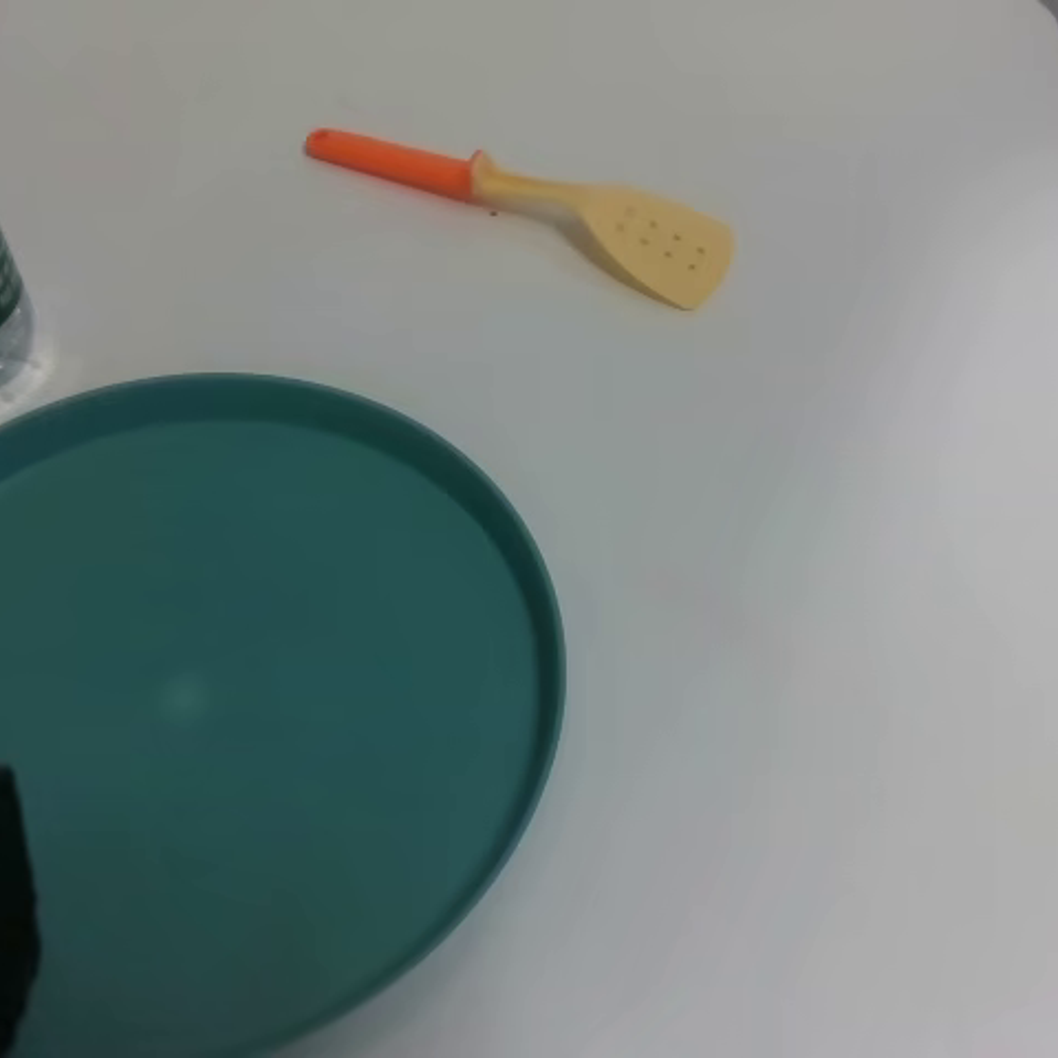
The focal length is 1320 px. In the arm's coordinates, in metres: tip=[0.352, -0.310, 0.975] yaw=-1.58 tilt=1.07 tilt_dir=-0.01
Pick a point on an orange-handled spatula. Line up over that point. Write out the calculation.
Orange-handled spatula: pixel (532, 199)
Spot straight below the gripper: below the image
Offset right in the image ≈ -0.009 m
Offset up in the image ≈ 0.388 m
Image right, in the arm's axes = (cos(yaw), sin(yaw)) = (cos(-1.58), sin(-1.58)) = (-0.009, -1.000)
Image up, in the arm's axes = (-sin(yaw), cos(yaw)) = (1.000, -0.009)
Move = offset right × image right + offset up × image up = -0.009 × (-0.009, -1.000) + 0.388 × (1.000, -0.009) = (0.388, 0.006) m
Target = tip + move = (0.352, -0.310) + (0.388, 0.006) = (0.740, -0.304) m
Distance to move = √(0.388² + 0.006²) = 0.388 m
Lined up to begin with (within 0.02 m)? 0.388 ≥ 0.02, so no
